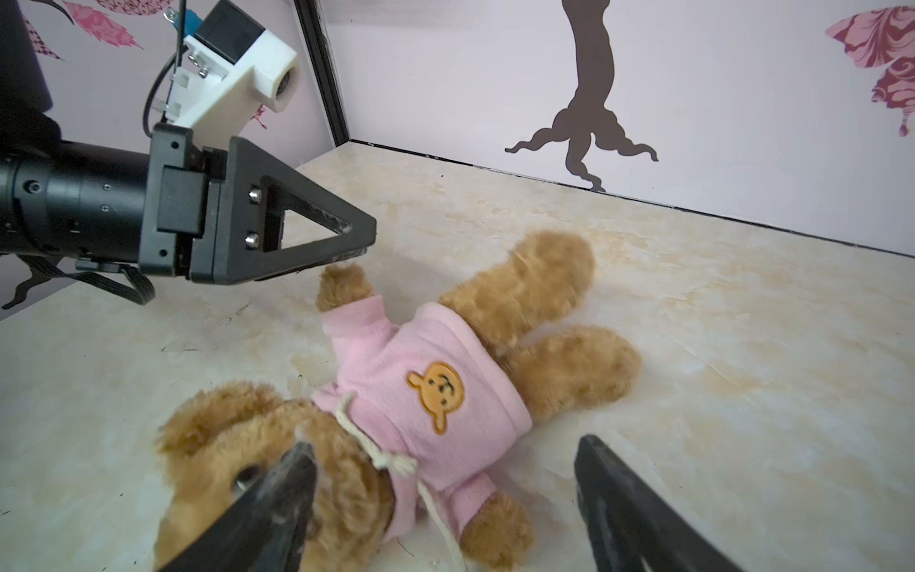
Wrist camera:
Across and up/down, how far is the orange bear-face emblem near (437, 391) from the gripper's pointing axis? left 0.1 inches, down 2.7 inches
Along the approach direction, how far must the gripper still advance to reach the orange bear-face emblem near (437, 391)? 3.5 inches
